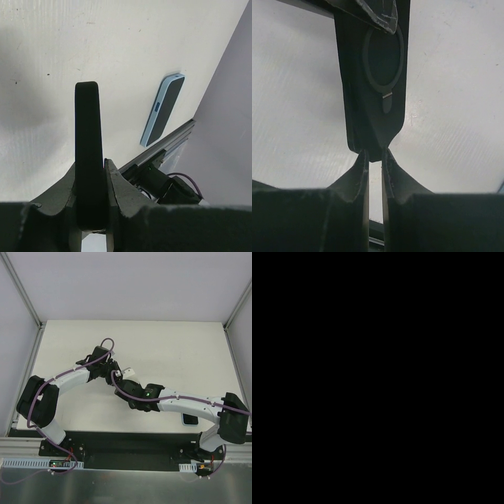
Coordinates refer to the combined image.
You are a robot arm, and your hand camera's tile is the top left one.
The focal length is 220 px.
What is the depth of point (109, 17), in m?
0.213
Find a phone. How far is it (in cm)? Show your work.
Location: (163, 109)
Endpoints: (146, 147), (175, 73)
Size in pixels = √((175 − 146)² + (147 − 73)²) = 79 px
Actual size ≈ 15.5 cm
Depth = focal length × actual size / size in pixels = 220 × 15.5 / 79 = 43.2 cm
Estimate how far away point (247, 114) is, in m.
0.619
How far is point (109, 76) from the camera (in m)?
0.262
